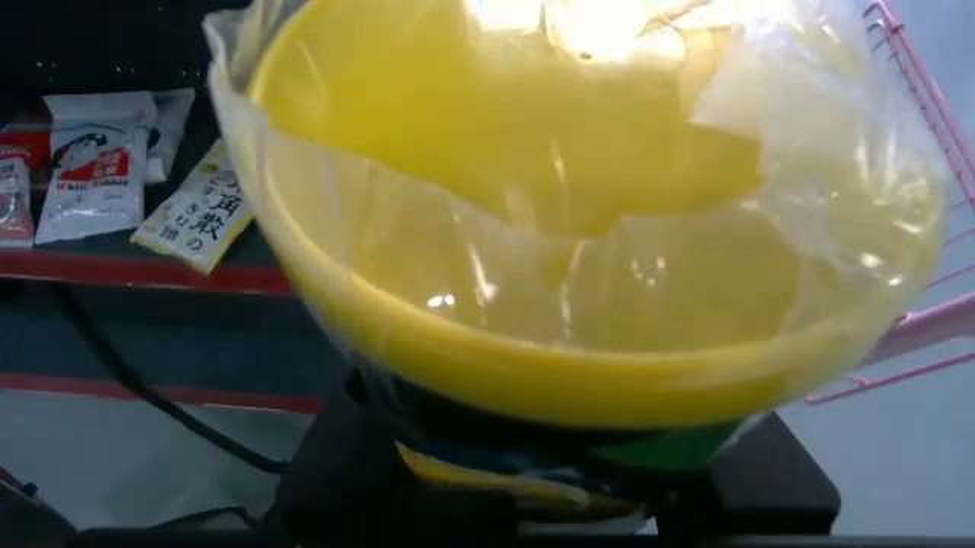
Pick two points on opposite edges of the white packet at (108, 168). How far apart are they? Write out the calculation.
Real size ≈ 12.0 cm
Edges: (52, 165), (144, 171)
Size in the image = √((144 - 52)² + (171 - 165)²) = 92 px
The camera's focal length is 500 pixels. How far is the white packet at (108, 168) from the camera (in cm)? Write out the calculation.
Depth = focal length · real size / size in the image = 500 · 12.0 / 92 = 65.2 cm
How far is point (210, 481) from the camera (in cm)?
96.2
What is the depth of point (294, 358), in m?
1.004
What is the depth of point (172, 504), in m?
0.946
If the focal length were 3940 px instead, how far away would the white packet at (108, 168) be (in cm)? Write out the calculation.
Depth = focal length · real size / size in the image = 3940 · 12.0 / 92 = 513.9 cm
